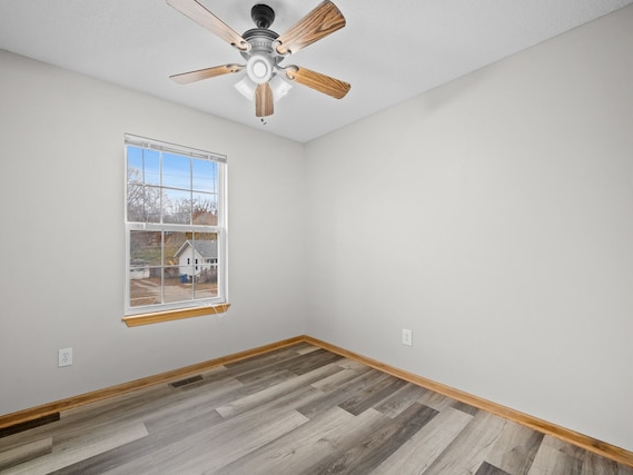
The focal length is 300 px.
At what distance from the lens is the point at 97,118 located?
232cm

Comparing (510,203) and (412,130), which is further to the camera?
(412,130)

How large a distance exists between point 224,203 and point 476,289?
94.7 inches

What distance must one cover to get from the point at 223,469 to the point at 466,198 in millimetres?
2370

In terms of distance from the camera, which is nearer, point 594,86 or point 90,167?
point 594,86

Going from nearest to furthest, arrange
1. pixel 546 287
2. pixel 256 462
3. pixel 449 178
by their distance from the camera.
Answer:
pixel 256 462 < pixel 546 287 < pixel 449 178

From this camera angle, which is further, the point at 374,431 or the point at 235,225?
the point at 235,225

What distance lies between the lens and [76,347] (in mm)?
2201

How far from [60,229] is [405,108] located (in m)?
2.93

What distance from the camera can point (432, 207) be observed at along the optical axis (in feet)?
8.42

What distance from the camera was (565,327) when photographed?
192 centimetres

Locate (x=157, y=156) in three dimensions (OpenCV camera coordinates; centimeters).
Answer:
(-143, -73, 270)

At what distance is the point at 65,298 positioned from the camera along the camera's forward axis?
2.17 m

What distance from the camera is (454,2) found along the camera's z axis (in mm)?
1668

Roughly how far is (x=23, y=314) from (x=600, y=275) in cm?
364

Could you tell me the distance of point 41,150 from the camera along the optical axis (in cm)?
209

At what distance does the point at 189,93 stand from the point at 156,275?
5.24ft

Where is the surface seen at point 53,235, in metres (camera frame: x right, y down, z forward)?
(-1.88, -0.02, 2.13)

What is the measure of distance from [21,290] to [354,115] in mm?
3031

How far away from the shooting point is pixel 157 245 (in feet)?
8.76

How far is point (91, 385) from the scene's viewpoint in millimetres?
2258

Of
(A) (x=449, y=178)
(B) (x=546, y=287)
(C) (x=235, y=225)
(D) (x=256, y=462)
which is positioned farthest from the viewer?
(C) (x=235, y=225)

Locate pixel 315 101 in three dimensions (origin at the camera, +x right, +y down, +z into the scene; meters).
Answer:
(-0.01, -1.21, 2.73)
